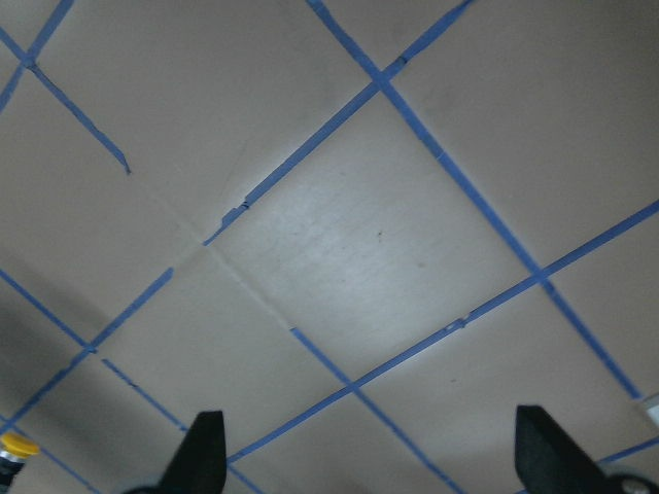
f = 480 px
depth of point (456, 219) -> 46.1 centimeters
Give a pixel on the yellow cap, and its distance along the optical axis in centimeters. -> (18, 449), 56.2 centimeters
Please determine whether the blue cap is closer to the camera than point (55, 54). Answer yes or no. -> I don't see a blue cap.
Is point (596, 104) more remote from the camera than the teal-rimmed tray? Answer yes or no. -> This photo doesn't show any teal-rimmed tray.
